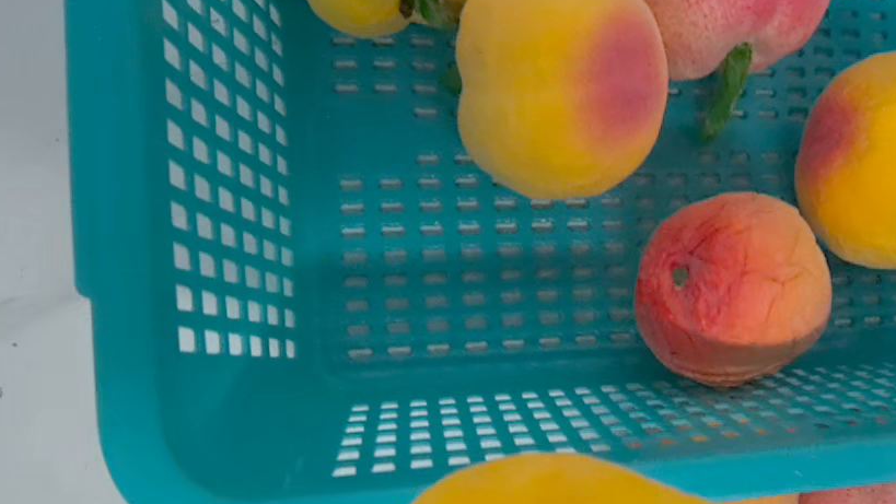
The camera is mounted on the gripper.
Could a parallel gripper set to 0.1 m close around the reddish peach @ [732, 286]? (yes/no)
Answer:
yes
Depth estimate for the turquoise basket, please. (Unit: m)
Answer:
0.287 m
